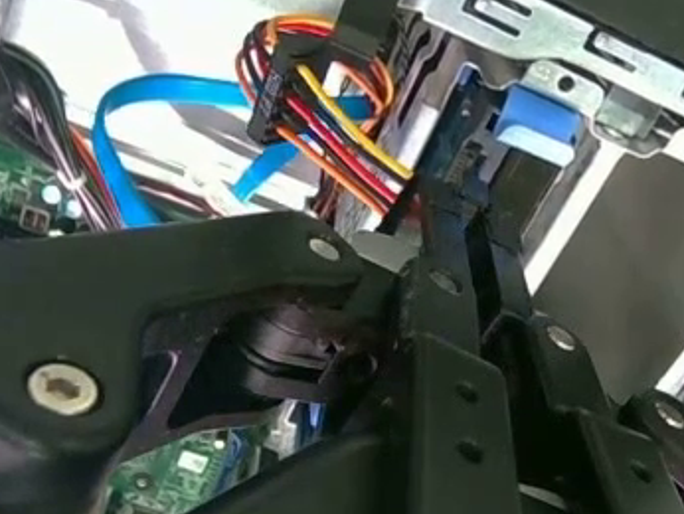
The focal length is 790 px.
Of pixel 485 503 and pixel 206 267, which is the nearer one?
pixel 485 503

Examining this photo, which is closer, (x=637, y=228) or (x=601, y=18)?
(x=601, y=18)

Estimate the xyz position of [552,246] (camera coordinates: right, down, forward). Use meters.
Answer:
(0.049, -0.002, 0.180)

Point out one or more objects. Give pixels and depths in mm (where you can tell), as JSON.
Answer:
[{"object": "blue cable", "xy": [103, 147]}, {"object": "disk", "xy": [534, 137], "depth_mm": 161}, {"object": "power wires", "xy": [317, 107]}]

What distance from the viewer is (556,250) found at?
7.13 inches

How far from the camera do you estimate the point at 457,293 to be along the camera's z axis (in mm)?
121

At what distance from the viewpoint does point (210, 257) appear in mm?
98

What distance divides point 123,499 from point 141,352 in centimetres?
37.0

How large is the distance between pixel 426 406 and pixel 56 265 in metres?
0.04

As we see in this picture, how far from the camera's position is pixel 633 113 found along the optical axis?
164 millimetres

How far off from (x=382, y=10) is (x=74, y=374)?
0.310ft

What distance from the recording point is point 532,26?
0.14 m

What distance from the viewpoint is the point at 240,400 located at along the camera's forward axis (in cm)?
11.4

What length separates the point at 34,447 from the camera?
6.6cm

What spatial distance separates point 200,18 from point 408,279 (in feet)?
0.74

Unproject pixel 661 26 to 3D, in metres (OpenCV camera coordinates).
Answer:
(0.058, -0.042, 0.138)

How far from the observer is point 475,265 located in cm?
14.5

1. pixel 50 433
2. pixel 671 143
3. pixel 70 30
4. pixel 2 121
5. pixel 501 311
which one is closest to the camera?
pixel 50 433
